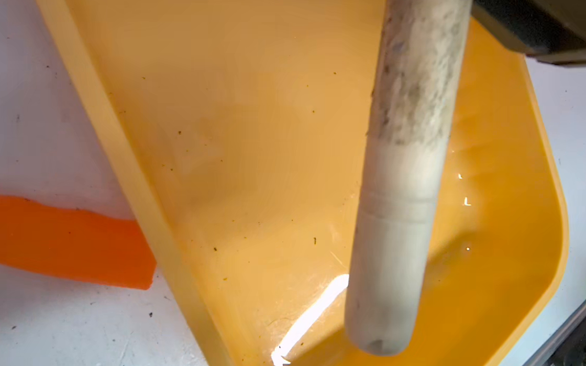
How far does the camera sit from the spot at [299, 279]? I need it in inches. about 8.7 inches
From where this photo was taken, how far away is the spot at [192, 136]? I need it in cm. about 20.4 centimetres
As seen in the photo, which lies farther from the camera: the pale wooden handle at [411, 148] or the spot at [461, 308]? the spot at [461, 308]
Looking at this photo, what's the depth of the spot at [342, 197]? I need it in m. about 0.239 metres
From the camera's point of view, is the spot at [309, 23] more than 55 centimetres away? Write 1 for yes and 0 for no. 0
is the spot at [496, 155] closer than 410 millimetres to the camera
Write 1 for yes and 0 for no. 1
